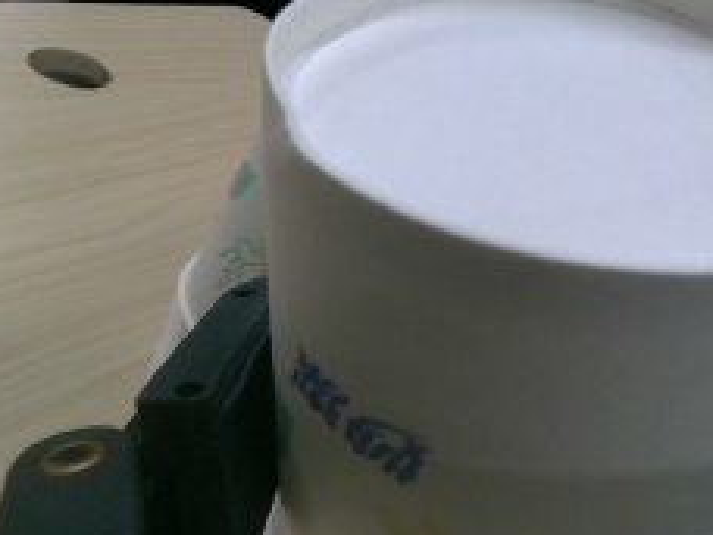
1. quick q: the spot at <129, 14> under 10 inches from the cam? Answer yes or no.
No
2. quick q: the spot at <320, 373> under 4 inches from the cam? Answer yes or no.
Yes
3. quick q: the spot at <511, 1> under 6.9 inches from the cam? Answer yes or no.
Yes
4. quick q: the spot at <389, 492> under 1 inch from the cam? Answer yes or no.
No
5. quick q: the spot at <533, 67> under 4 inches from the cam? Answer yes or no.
Yes
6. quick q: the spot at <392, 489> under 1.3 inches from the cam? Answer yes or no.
No
